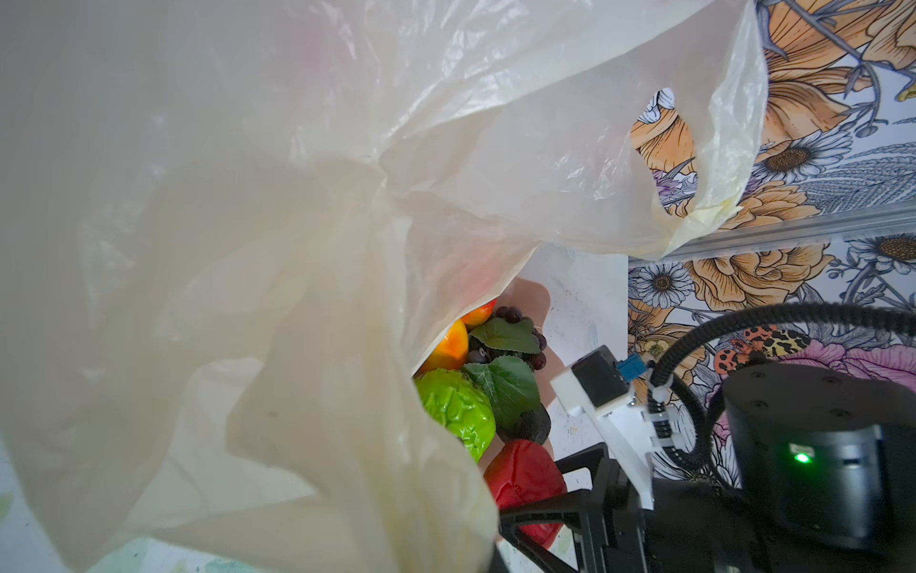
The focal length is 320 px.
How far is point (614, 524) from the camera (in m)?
0.183
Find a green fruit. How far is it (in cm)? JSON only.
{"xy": [456, 404], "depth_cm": 23.2}
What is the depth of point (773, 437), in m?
0.146
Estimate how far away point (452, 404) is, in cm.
23.2
